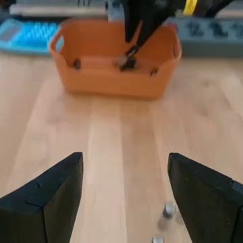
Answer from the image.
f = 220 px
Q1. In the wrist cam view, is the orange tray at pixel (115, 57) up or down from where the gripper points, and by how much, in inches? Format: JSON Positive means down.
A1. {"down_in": -1.2}

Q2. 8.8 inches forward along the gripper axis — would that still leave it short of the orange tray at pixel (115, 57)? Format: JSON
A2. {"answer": true}

